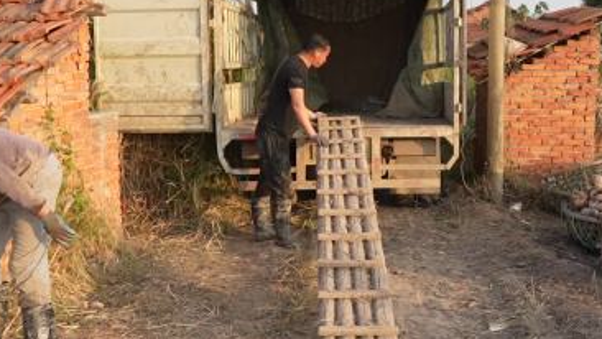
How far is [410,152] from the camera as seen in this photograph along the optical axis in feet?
26.4

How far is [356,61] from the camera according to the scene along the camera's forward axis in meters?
11.3

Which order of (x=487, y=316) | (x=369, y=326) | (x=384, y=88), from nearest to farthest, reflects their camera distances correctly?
(x=369, y=326)
(x=487, y=316)
(x=384, y=88)

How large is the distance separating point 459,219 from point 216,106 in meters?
2.69

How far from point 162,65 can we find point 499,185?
374 cm

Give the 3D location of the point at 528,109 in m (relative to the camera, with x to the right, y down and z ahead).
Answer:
(2.55, -0.67, 9.22)

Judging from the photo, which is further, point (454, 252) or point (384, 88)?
point (384, 88)

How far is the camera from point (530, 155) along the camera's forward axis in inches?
366

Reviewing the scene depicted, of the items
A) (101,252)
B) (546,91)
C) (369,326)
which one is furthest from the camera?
(546,91)

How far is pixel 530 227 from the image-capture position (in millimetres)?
8166

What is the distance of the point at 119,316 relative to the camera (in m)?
5.75

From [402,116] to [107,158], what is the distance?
130 inches

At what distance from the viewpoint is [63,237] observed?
466 cm

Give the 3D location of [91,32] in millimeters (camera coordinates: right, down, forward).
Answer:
(-1984, -1311, 8177)

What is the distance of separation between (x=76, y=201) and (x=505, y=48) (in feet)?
16.1

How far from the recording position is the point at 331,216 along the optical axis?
19.8ft

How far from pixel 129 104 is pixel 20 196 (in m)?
3.65

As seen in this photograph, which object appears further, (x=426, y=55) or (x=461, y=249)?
(x=426, y=55)

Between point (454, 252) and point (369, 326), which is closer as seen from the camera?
point (369, 326)

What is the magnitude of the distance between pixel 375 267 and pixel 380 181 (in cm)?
293

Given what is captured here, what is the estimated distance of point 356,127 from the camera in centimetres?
782

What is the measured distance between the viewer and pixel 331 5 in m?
11.1

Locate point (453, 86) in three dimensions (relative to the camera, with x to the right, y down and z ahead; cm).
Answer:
(146, -80, 794)
